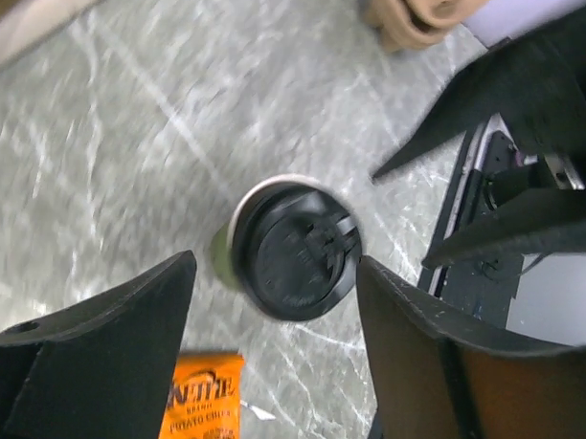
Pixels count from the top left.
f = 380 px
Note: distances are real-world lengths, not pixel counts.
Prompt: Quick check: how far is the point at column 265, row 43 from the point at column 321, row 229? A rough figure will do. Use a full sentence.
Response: The point at column 321, row 229 lies at a distance from the point at column 265, row 43 of about 0.25 m.

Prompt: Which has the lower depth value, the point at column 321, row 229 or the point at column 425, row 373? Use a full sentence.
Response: Measured from the camera, the closer of the point at column 321, row 229 and the point at column 425, row 373 is the point at column 425, row 373.

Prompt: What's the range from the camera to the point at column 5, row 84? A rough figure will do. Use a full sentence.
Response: Measured from the camera, the point at column 5, row 84 is 0.28 m away.

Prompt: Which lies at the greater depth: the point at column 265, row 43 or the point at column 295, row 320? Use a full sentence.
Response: Of the point at column 265, row 43 and the point at column 295, row 320, the camera is farther from the point at column 265, row 43.

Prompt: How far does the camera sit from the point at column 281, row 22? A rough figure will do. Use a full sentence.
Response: The picture puts the point at column 281, row 22 at a depth of 0.41 m.

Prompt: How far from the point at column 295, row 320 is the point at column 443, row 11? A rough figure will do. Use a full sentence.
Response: The distance separating the point at column 443, row 11 and the point at column 295, row 320 is roughly 0.40 m.

